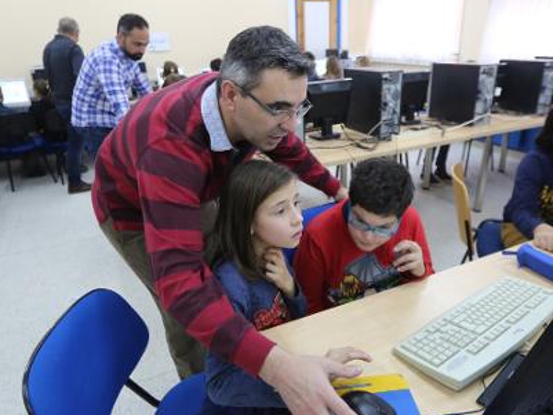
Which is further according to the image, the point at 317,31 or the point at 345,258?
the point at 317,31

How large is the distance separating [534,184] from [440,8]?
5.02 meters

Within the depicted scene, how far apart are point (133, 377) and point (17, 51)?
17.2 feet

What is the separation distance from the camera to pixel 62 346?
2.88 ft

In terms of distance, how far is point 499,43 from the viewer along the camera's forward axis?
15.9ft

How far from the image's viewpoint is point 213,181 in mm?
1059

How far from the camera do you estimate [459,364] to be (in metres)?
0.76

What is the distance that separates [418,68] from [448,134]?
3.54m

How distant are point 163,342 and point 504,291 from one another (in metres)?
1.69

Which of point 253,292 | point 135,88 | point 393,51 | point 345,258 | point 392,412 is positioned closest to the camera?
point 392,412

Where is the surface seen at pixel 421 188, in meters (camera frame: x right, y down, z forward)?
(1.50, -0.20, 3.98)

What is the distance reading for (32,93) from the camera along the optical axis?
538cm

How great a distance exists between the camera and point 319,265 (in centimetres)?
125

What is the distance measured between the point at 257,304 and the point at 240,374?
22cm

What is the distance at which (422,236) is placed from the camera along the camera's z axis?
4.26 ft

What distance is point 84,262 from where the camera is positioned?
9.54 feet

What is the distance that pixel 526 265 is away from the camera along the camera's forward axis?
3.69 feet

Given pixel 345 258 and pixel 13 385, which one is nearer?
pixel 345 258

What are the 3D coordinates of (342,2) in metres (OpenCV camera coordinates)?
(1.21, -3.67, 6.99)

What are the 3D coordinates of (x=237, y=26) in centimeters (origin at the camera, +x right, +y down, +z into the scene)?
(-60, -291, 641)

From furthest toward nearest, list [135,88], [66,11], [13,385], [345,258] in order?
[66,11] > [135,88] > [13,385] > [345,258]

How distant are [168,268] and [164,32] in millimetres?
5976
